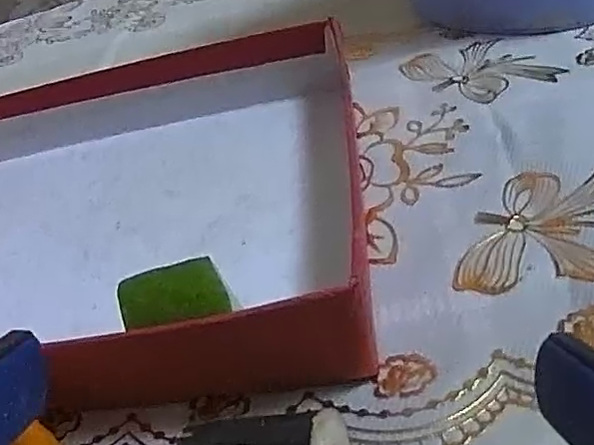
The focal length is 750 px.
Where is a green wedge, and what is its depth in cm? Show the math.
Pixel: (175, 290)
Edges: (119, 308), (225, 282)
Span in pixels = √((225 - 119)² + (308 - 282)²) = 109 px
Physical span ≈ 3.1 cm
Depth = focal length × physical span / span in pixels = 750 × 3.1 / 109 = 21.3 cm
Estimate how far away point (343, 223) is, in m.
0.260
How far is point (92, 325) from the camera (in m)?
0.242
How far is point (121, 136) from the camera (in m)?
0.365
